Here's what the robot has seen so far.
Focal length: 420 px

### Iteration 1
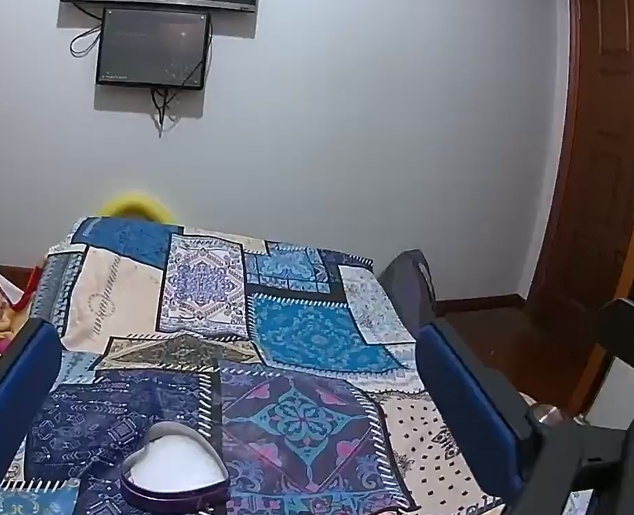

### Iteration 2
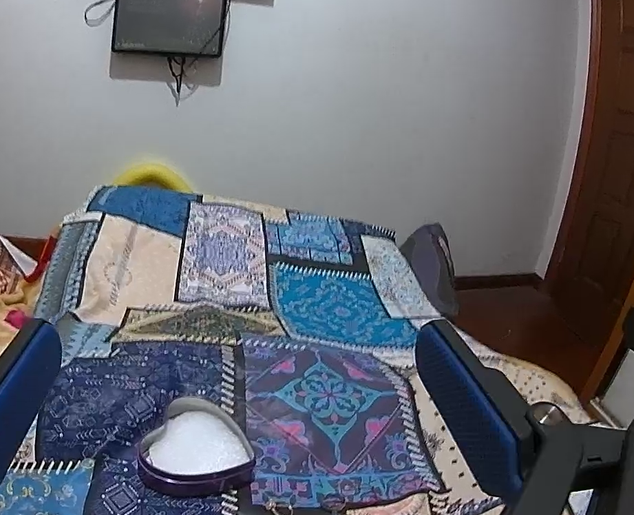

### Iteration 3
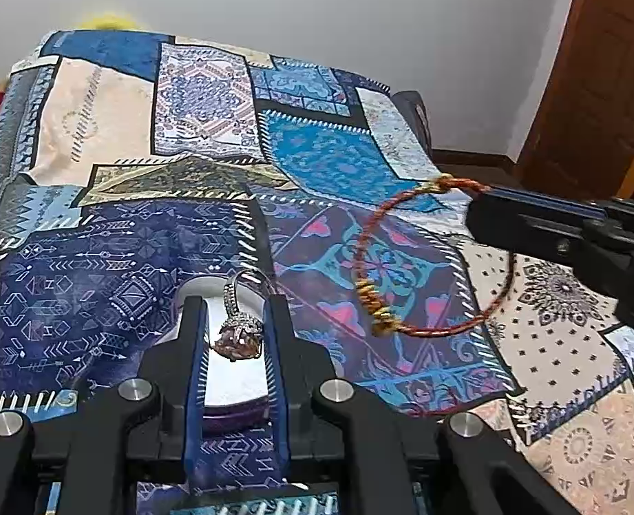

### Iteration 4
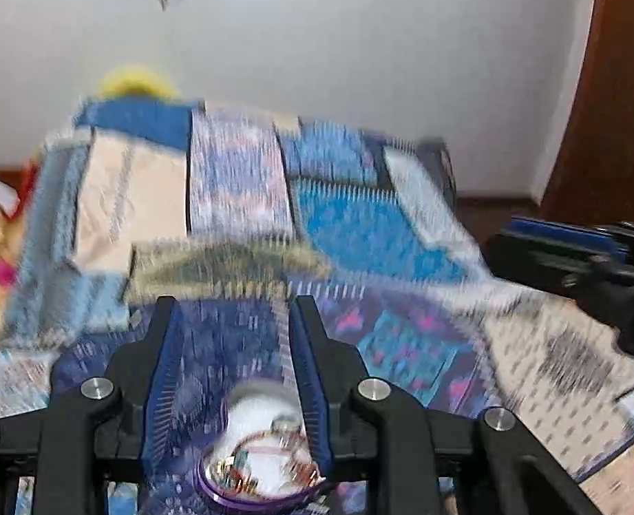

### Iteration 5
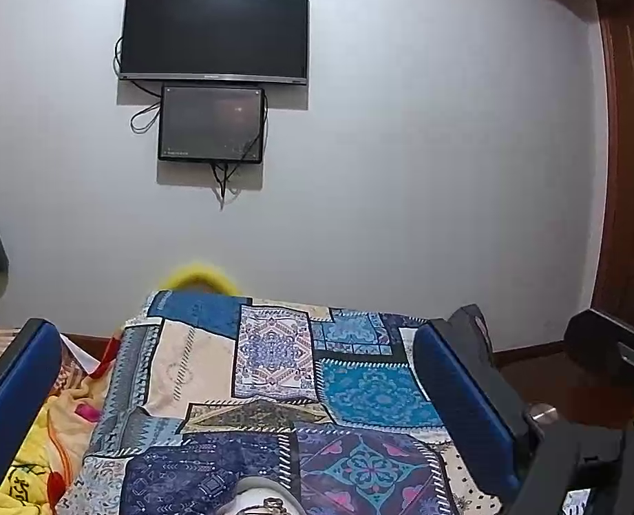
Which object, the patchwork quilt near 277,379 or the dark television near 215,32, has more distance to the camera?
dark television
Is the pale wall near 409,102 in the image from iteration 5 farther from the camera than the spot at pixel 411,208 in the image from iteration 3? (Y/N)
Y.
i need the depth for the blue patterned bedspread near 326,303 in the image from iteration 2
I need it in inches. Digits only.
31.3
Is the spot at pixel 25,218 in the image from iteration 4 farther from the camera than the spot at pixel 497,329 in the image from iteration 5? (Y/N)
N.
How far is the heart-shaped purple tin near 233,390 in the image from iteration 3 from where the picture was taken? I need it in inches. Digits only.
9.0
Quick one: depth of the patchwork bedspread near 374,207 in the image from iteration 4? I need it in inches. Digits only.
30.1
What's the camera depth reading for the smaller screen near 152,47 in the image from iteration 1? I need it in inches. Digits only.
49.5
